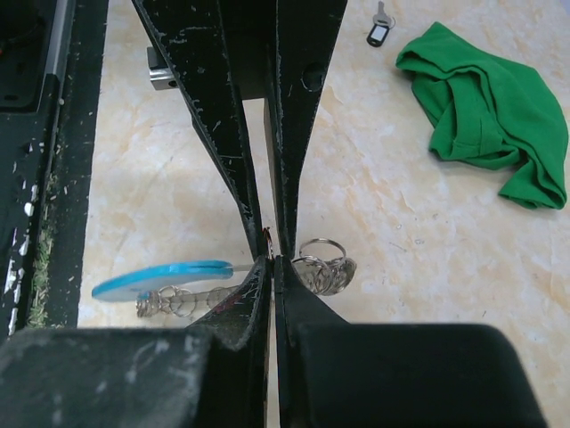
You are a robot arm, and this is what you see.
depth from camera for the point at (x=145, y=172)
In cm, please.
32.5

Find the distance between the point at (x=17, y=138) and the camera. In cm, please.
31.0

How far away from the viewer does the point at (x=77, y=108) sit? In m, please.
0.346

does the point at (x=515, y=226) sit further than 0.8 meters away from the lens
no

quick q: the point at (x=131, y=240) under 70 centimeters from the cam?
yes

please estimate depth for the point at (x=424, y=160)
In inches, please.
15.5

